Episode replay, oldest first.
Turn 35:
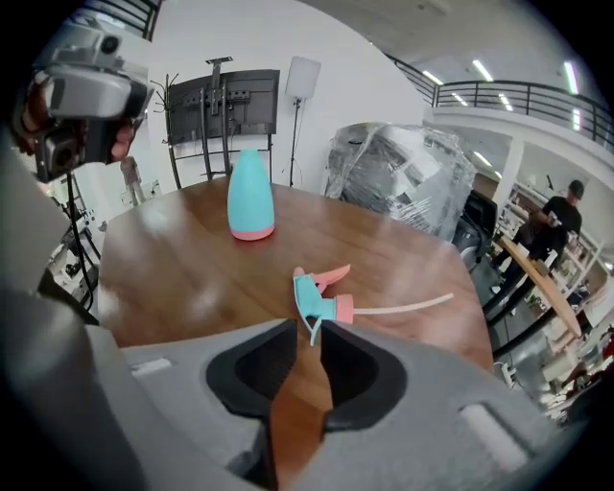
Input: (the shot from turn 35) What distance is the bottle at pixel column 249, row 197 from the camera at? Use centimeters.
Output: 20.0
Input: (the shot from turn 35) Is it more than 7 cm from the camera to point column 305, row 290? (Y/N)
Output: Y.
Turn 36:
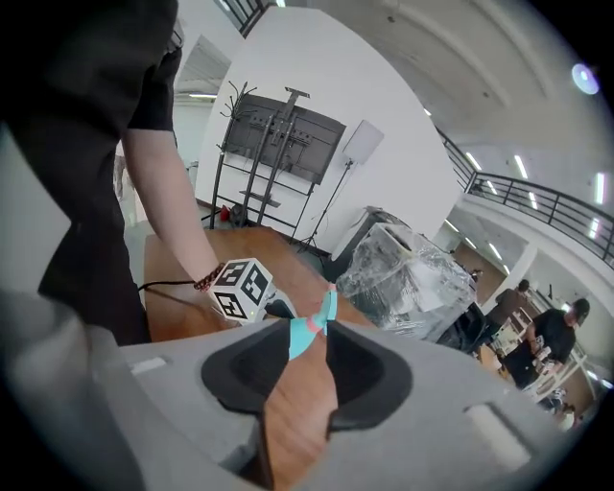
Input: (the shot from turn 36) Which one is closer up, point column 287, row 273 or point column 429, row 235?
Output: point column 287, row 273
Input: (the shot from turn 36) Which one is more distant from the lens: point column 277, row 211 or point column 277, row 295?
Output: point column 277, row 211
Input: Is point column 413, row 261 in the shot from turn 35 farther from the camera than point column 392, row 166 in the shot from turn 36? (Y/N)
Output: N.
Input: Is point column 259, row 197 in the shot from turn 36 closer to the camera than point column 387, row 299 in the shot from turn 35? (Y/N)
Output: N.
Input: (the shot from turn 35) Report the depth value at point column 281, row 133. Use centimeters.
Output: 126.6
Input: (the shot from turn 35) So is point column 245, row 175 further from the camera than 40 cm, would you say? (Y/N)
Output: N.
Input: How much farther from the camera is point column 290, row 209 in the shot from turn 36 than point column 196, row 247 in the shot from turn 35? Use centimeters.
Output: 148.2
